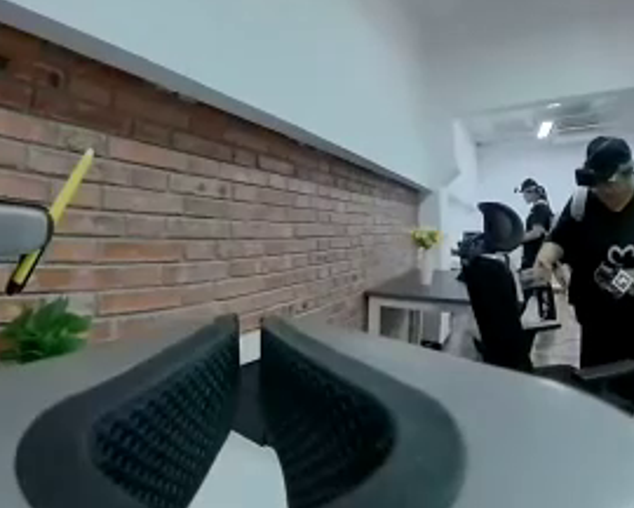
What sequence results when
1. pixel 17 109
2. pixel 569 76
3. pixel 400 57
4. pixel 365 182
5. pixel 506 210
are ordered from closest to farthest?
pixel 17 109 < pixel 506 210 < pixel 365 182 < pixel 400 57 < pixel 569 76

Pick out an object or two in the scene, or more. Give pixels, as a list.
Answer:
- knife (73, 182)

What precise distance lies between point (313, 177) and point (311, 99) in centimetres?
40.8

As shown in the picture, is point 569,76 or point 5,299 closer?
point 5,299

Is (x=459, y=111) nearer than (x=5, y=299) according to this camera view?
No

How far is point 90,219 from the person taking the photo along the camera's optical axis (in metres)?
0.694

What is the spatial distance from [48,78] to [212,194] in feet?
1.852

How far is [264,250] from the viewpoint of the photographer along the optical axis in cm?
127.8

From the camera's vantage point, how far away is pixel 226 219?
3.572 ft

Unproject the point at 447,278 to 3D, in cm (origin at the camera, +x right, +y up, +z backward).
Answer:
(94.0, -20.1, -266.4)

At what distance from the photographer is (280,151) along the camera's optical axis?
131.4 cm

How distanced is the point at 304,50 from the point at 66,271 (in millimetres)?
1065

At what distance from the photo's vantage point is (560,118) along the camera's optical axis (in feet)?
18.193

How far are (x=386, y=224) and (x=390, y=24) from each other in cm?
142.9

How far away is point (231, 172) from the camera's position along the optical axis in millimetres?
1081

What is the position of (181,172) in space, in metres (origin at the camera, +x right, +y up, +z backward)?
(-0.367, 0.210, -0.906)

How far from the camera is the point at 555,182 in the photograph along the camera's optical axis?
6.548 meters

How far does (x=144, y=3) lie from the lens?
562 mm
